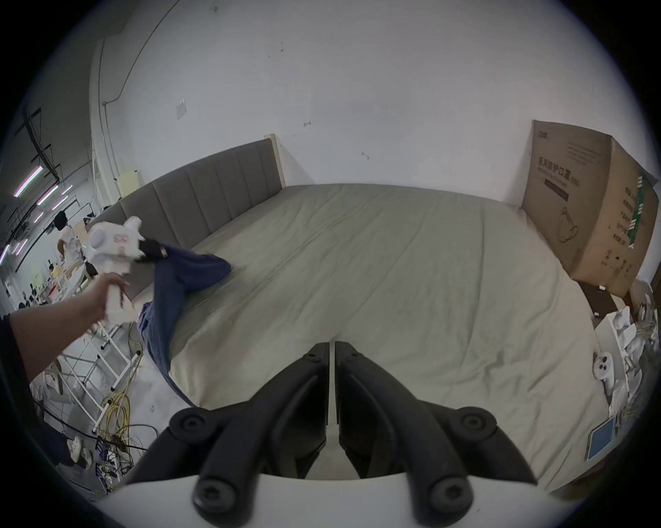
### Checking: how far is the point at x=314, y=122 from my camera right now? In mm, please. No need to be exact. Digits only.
951

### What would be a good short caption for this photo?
Handling blue fabric beside a bed

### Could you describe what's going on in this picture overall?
A gripper camera looks out over a bed with a plain greenish-grey sheet and a padded grey headboard, set against a white wall. On the left, a hand holds a white device whose dark end is gripping a piece of blue fabric at the edge of the bed. A big cardboard box stands on the right, and a workspace with strip lights and cables stretches off to the left.

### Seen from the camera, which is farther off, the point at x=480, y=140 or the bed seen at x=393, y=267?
point at x=480, y=140

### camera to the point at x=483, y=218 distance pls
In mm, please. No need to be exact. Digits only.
623

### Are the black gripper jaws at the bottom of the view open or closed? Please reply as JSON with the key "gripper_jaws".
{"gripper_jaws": "closed"}

